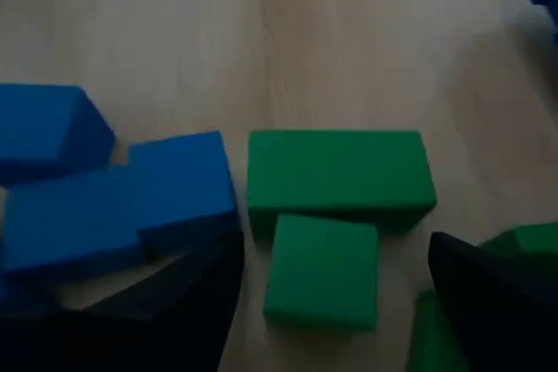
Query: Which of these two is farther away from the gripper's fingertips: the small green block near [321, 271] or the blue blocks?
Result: the blue blocks
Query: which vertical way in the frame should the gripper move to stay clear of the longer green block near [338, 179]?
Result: down
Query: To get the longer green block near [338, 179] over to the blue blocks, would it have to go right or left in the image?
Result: left
